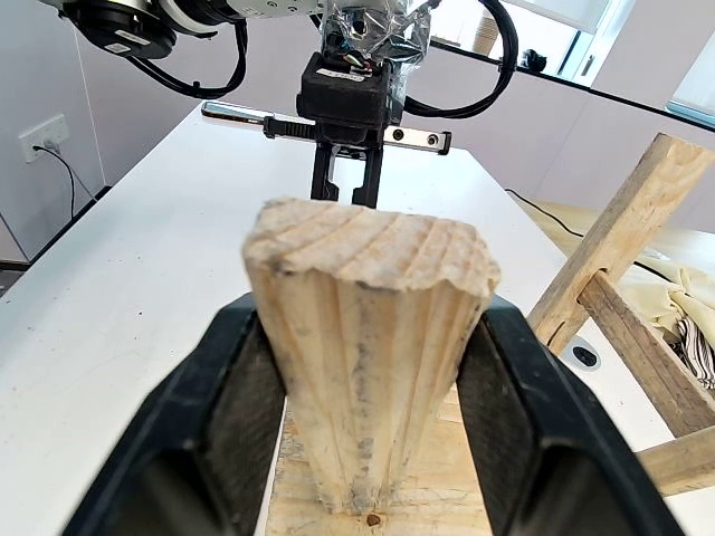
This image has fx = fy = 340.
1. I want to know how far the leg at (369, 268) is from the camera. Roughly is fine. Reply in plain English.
6 centimeters, roughly.
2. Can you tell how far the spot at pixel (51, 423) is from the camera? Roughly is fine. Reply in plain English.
The camera is 22 centimeters from the spot at pixel (51, 423).
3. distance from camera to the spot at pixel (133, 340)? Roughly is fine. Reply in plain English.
It's about 28 centimeters away.
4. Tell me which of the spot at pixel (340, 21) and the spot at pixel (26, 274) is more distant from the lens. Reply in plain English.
That's the spot at pixel (26, 274).
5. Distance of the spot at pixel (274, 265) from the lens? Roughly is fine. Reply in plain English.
6 centimeters, roughly.
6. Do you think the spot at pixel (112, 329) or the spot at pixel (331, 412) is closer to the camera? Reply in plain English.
It looks like the spot at pixel (331, 412) is nearer.
